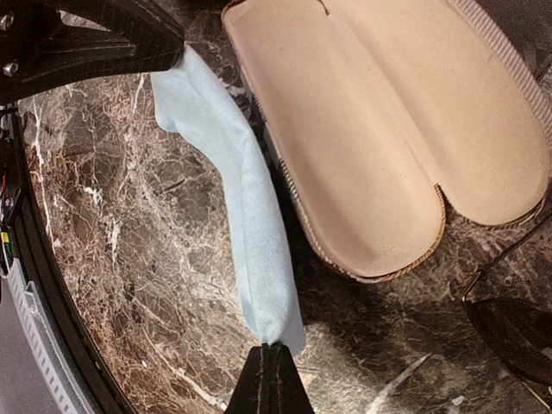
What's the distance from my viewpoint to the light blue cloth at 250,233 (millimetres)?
101 mm or so.
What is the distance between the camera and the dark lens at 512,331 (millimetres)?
The camera is 92 mm from the dark lens at 512,331.
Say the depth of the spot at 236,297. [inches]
Around 5.8 in.
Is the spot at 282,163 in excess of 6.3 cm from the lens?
Yes.
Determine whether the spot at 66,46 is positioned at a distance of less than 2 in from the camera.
No.
